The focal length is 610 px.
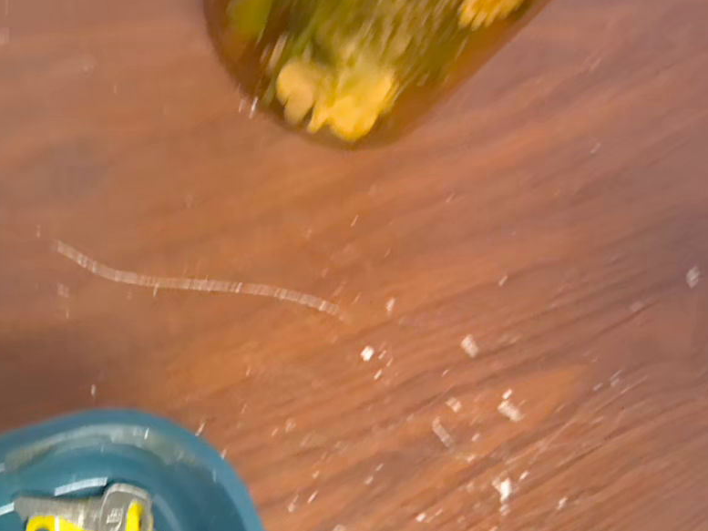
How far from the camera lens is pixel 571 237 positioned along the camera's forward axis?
1.258 ft

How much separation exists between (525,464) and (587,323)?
0.087 metres

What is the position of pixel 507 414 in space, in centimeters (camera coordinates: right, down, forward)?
(7.4, 7.2, 32.6)

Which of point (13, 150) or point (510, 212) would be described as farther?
point (510, 212)

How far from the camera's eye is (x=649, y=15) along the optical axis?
47.8cm

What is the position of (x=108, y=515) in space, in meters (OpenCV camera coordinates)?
(-0.095, 0.092, 0.219)

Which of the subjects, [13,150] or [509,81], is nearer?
[13,150]

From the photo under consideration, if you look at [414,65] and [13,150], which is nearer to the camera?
[13,150]

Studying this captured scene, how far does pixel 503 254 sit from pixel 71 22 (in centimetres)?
25.0

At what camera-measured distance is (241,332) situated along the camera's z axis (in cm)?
27.4

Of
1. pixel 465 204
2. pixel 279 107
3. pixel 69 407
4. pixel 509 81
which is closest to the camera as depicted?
pixel 69 407

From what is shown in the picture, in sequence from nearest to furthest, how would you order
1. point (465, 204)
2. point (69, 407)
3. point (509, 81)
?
point (69, 407) → point (465, 204) → point (509, 81)

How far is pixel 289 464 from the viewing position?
26.5 cm

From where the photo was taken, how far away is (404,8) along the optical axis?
0.846 ft

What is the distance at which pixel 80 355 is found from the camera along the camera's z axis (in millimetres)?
238

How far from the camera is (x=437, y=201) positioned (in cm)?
34.8

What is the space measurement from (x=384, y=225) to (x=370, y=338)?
58 mm

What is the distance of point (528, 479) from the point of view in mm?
320

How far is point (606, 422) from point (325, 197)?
18.5cm

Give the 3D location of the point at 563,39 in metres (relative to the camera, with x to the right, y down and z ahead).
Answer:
(0.124, -0.129, 0.432)

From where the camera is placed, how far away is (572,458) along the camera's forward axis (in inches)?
13.25

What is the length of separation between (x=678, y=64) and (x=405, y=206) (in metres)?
0.248

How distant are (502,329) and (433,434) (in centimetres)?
7.0
